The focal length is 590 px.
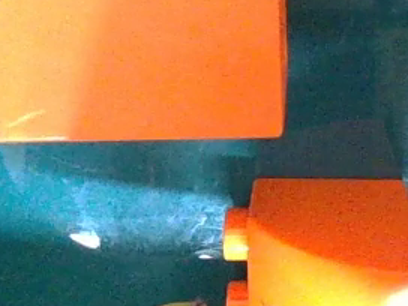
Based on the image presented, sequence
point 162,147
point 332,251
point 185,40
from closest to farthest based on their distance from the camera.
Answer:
1. point 185,40
2. point 332,251
3. point 162,147

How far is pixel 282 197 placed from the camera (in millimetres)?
105

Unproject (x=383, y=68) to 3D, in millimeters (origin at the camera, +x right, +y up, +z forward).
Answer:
(31, 15, 98)

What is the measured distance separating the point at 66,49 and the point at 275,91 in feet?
0.082

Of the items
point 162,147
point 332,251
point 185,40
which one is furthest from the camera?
point 162,147

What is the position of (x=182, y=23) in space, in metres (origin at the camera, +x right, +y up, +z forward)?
(-0.002, 0.015, 0.069)

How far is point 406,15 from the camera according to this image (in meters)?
0.094

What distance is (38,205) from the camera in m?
0.121

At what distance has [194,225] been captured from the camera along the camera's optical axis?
117 millimetres

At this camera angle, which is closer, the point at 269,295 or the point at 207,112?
the point at 207,112

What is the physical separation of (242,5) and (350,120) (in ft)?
0.145

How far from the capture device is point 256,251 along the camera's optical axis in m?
0.099

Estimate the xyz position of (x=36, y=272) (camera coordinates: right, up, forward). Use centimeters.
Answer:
(-3.3, -2.4, 12.7)

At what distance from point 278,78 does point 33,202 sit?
0.222 feet

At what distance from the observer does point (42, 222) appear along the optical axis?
0.122 m

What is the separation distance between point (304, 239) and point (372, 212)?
14 mm

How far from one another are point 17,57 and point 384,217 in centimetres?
6.1

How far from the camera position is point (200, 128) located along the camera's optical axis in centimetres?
7.4

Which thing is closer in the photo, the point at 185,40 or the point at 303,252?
the point at 185,40

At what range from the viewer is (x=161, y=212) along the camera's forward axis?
117 mm

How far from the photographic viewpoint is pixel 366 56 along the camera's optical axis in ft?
0.322

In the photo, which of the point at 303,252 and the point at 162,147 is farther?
the point at 162,147
